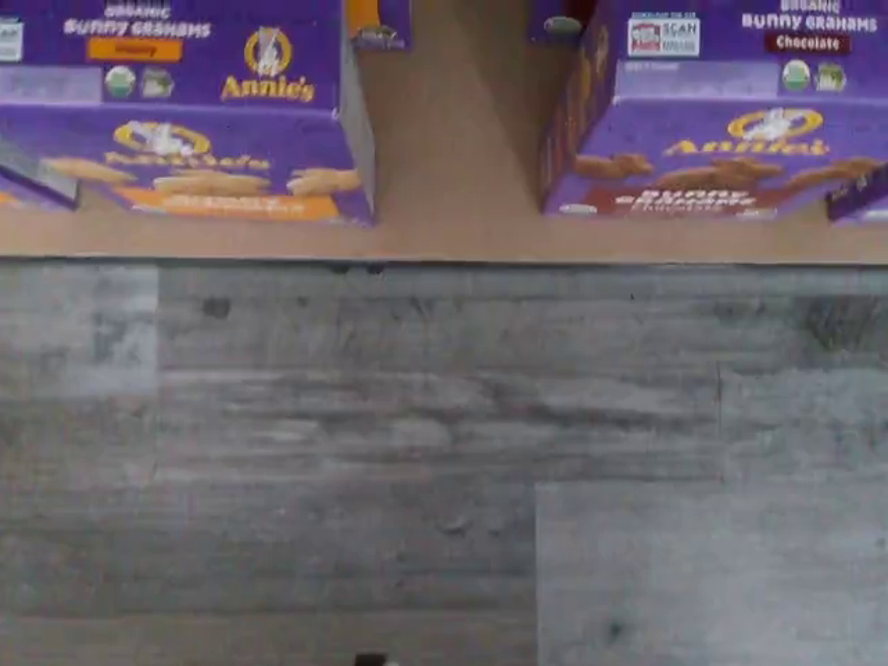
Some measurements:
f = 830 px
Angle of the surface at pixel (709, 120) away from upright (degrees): 0
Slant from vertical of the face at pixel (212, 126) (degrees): 1
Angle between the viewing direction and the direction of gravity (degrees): 5
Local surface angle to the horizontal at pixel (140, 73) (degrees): 4
